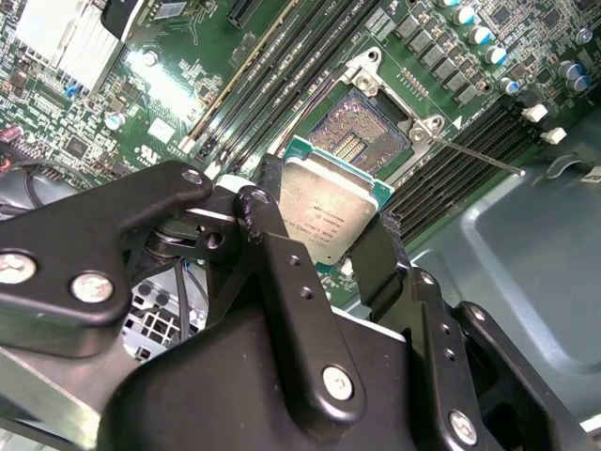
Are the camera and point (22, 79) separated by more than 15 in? No
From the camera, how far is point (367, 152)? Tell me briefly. From where the picture was taken, point (367, 152) is about 23.3 cm away.
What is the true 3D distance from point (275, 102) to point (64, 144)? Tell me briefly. The distance separating point (275, 102) and point (64, 144) is roughly 13.9 cm.
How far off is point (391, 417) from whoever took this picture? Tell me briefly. Looking through the camera, point (391, 417) is about 7.2 cm away.
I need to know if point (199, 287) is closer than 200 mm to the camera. No
